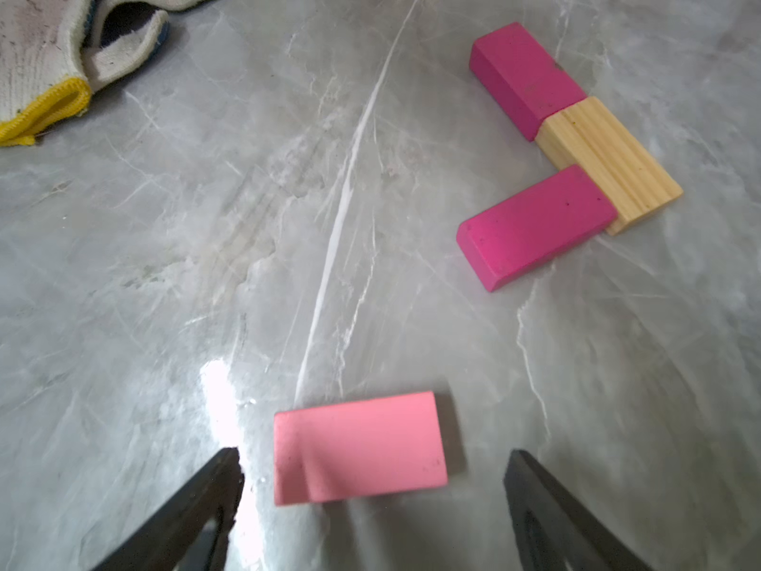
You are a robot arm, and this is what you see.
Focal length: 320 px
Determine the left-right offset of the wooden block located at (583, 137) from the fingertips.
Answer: 9.6 cm right or so.
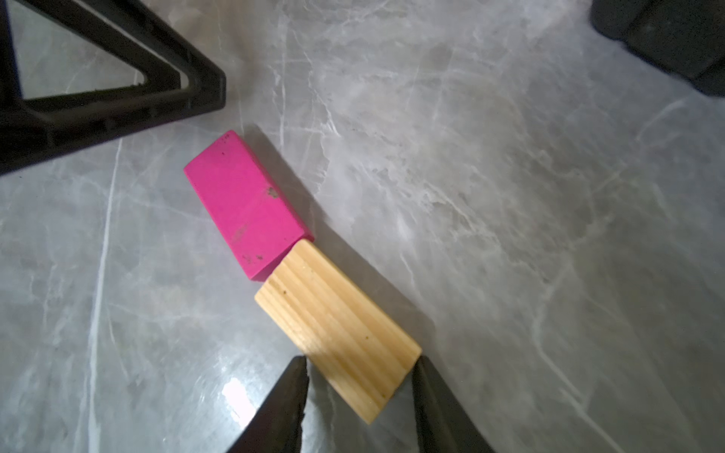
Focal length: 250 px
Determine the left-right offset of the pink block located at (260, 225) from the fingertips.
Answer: 4.1 cm left or so.
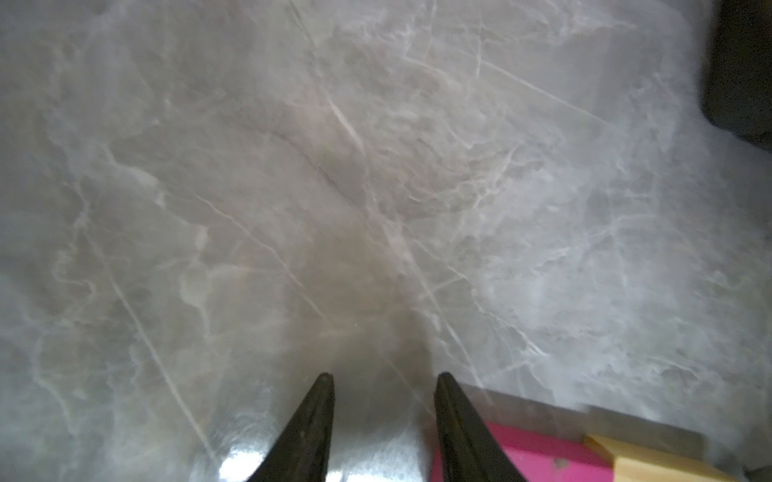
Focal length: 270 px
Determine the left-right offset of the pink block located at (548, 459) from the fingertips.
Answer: 5.7 cm right or so.
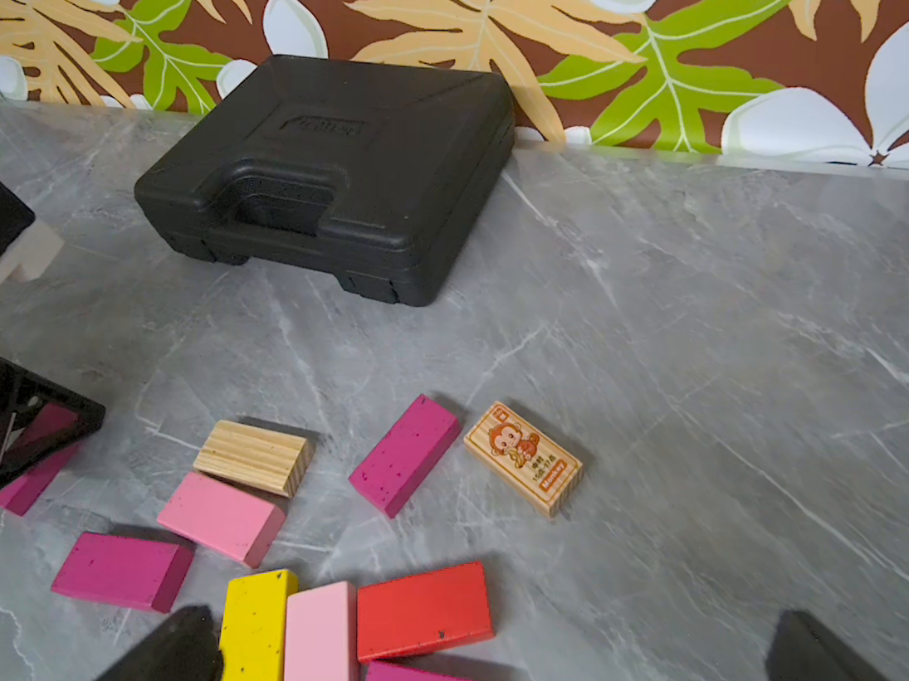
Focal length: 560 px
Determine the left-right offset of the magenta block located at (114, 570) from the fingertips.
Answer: 19.6 cm left or so.
